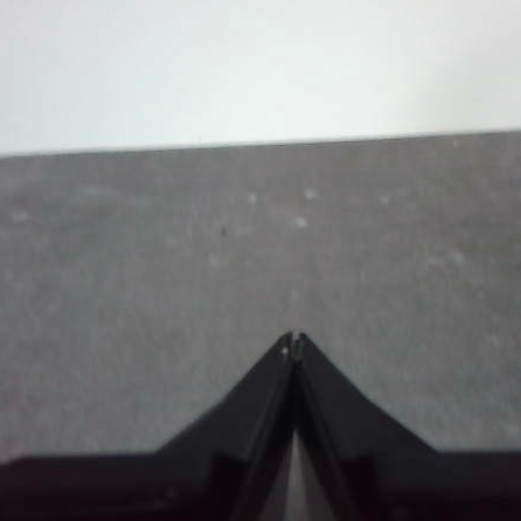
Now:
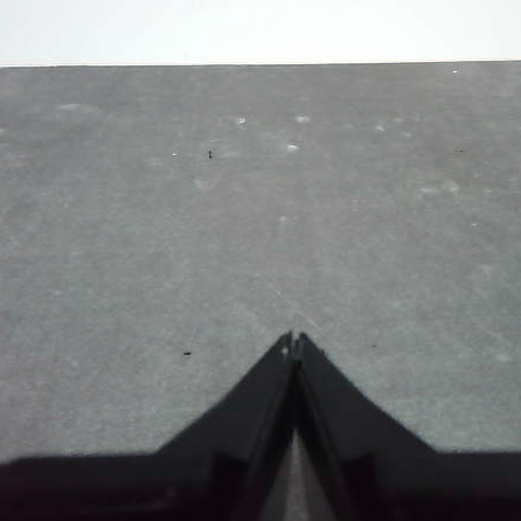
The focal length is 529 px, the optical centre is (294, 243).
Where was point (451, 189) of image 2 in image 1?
[456, 259]
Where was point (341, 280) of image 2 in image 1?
[352, 354]
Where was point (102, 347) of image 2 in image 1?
[120, 428]
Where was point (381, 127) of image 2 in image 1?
[386, 201]
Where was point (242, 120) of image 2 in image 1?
[253, 198]
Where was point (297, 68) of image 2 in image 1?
[304, 145]
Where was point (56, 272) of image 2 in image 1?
[77, 353]
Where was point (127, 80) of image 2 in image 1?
[145, 162]
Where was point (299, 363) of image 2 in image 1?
on the gripper
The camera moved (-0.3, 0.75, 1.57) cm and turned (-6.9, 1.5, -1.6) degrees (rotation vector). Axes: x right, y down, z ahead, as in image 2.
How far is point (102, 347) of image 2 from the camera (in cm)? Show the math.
In image 1: (120, 428)
Lens distortion: small
Corrected for the turn = (120, 428) rotated by (6.9, -1.5, 1.6) degrees = (106, 355)
Parallax in y = 355 - 347 = 8 px, too small to triangulate
Depth ~ 28.4 cm
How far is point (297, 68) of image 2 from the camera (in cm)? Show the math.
In image 1: (304, 145)
Lens distortion: small
Corrected for the turn = (304, 145) rotated by (6.9, -1.5, 1.6) degrees = (294, 77)
Parallax in y = 77 - 68 = 9 px, too small to triangulate
Depth ~ 71.1 cm
